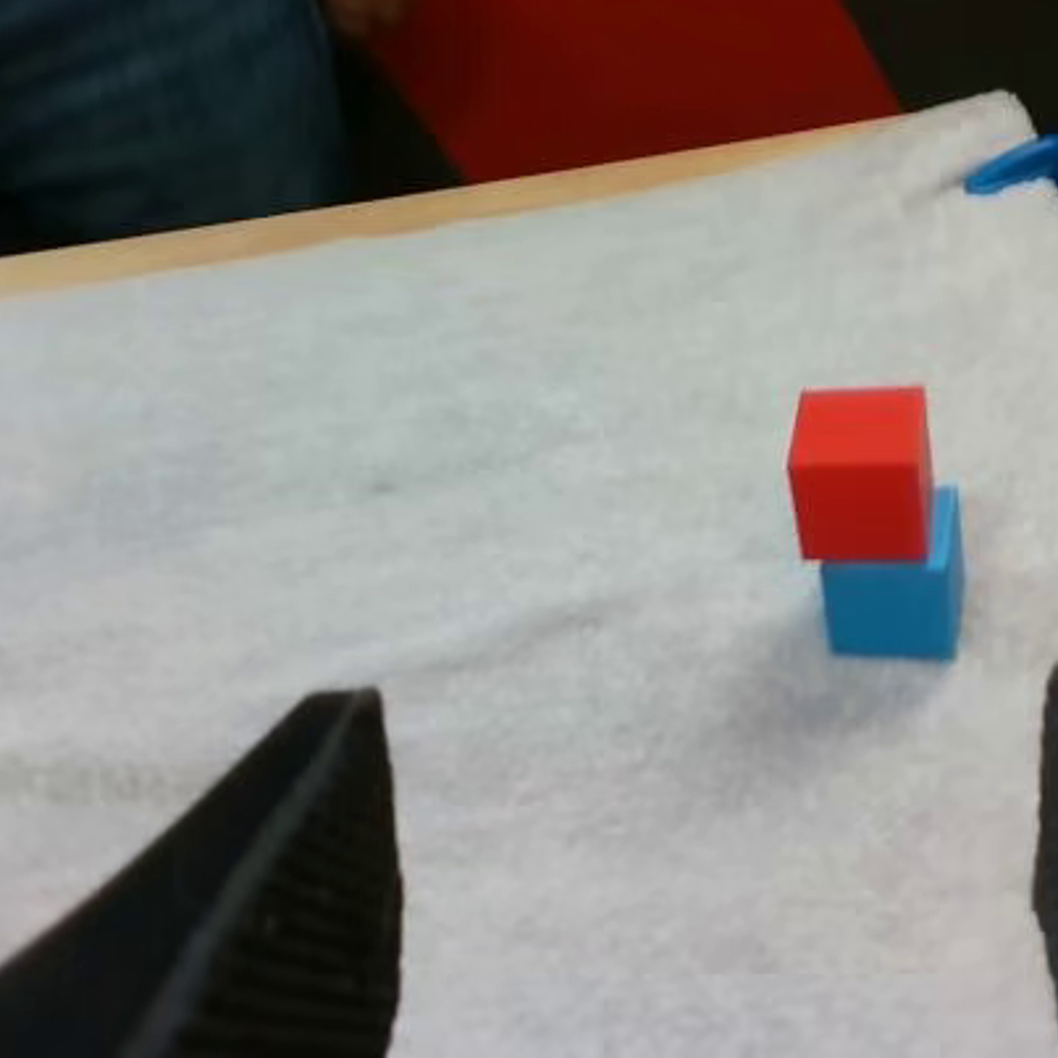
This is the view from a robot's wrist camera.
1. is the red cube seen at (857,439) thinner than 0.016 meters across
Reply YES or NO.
NO.
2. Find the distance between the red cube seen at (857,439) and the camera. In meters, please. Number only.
0.477
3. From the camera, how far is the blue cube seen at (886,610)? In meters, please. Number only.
0.499
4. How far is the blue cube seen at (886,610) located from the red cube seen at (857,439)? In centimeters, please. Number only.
5.9
